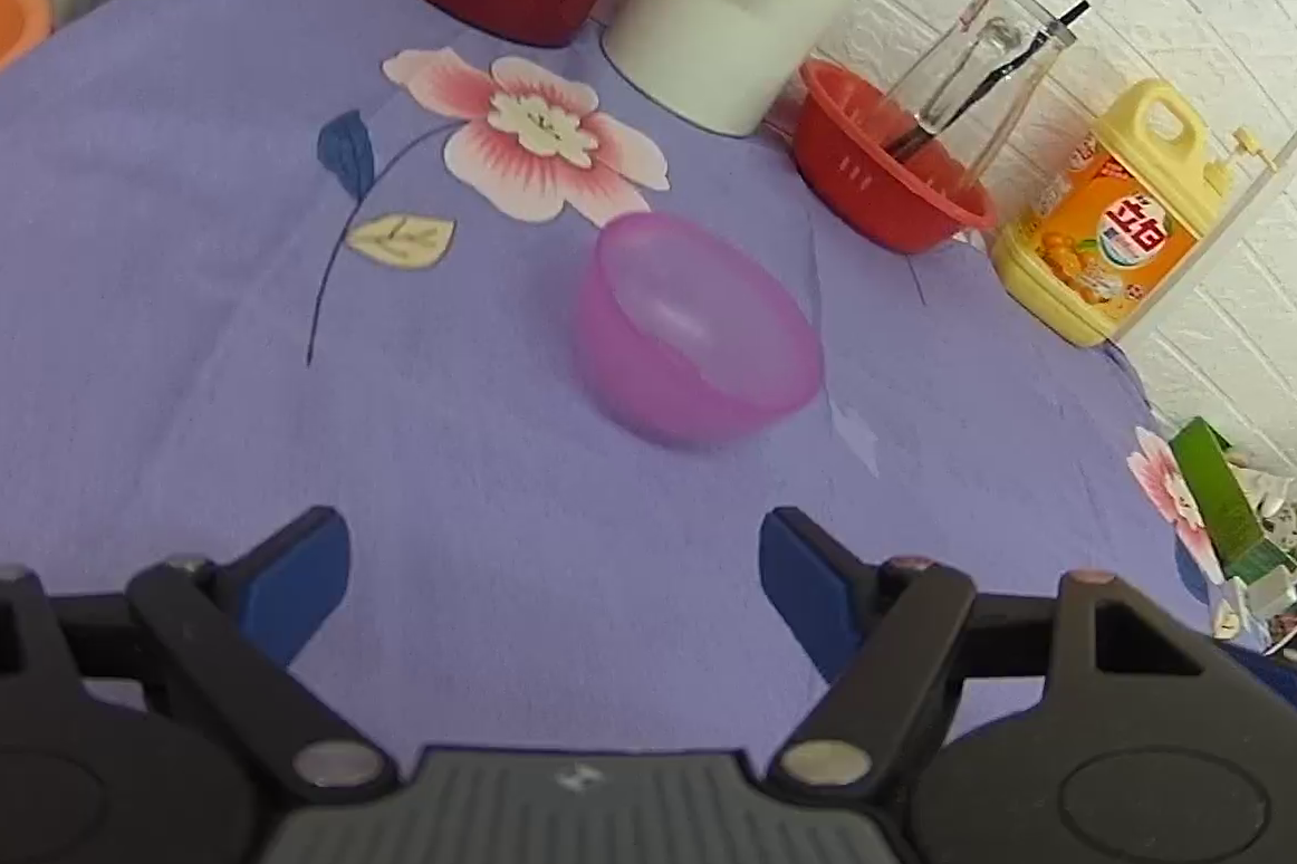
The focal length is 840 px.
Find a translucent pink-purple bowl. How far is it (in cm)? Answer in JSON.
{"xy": [712, 329], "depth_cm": 35.8}
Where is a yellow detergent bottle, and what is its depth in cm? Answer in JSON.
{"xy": [1115, 224], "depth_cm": 60.0}
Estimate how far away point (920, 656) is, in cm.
7.7
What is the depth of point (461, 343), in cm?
29.1
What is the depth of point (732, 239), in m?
0.452
